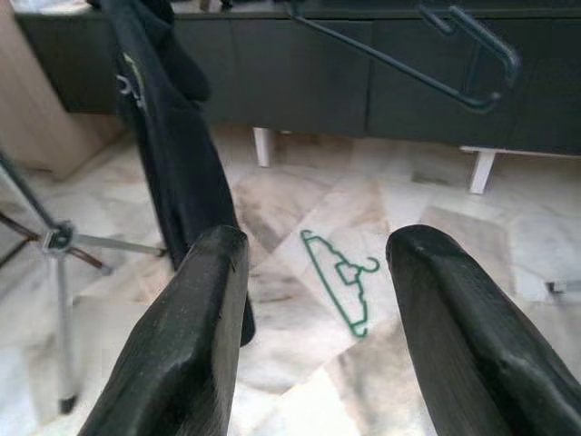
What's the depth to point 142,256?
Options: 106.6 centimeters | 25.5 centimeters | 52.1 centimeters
106.6 centimeters
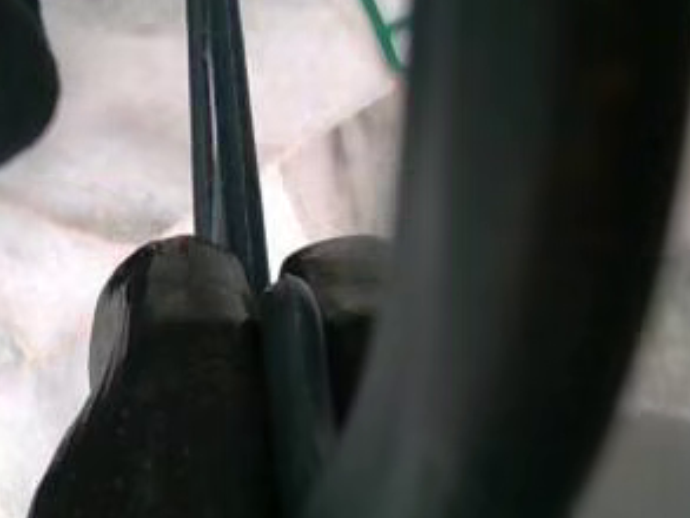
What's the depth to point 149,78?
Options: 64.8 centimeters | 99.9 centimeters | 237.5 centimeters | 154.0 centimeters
64.8 centimeters
